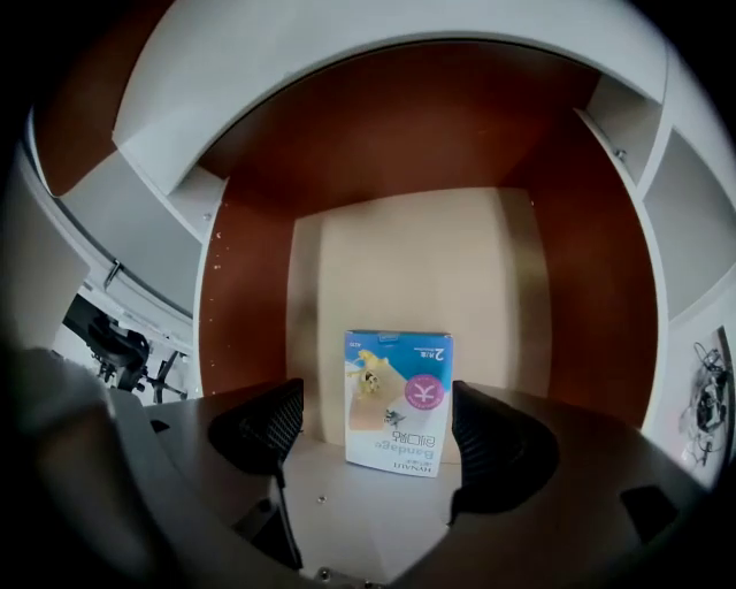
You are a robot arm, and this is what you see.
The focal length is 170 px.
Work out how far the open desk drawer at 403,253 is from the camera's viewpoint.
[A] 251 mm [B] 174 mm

B

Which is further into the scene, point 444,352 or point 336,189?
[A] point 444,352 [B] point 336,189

B

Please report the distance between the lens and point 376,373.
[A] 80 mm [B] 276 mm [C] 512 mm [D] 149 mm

D

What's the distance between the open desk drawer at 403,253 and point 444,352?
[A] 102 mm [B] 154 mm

A

